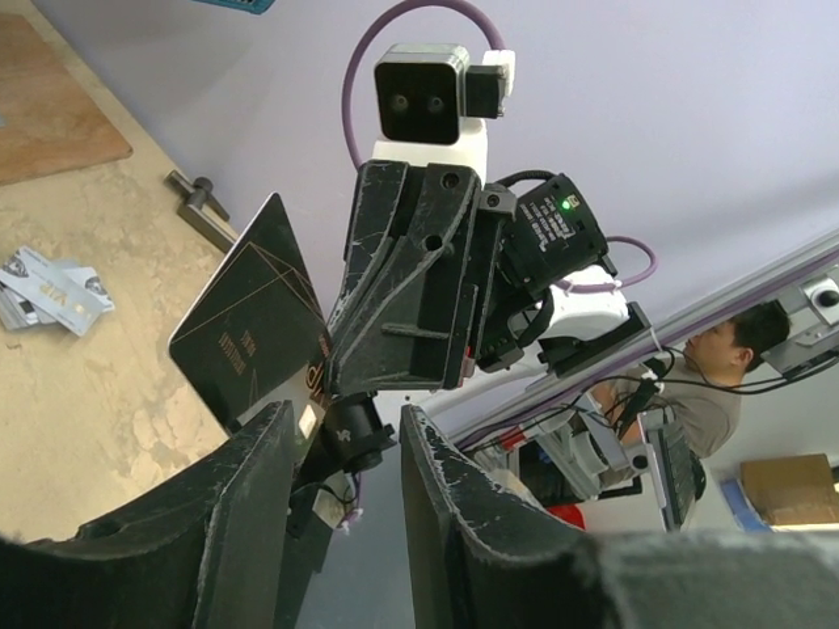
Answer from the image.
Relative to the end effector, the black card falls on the left.
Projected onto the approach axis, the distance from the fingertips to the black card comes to 1 cm.
